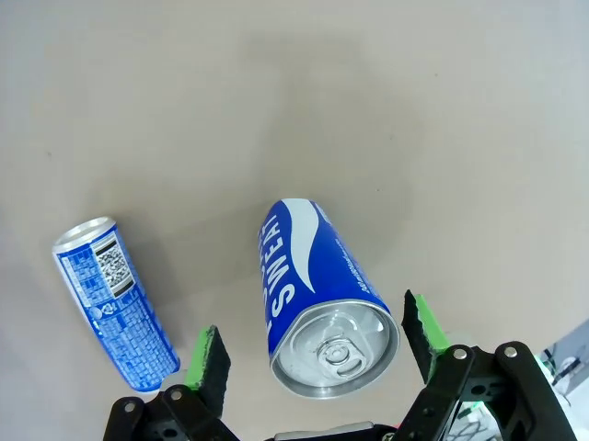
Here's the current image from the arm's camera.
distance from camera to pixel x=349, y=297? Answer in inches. 4.5 in from the camera.
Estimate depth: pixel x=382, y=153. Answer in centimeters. It's roughly 22.9 cm from the lens.
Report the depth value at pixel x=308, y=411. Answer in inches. Estimated at 12.4 in.
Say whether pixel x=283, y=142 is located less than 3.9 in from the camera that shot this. No.
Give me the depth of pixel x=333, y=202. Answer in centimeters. Approximately 23.7 cm.
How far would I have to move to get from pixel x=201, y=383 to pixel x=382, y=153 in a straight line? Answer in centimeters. Close to 18.9 cm.
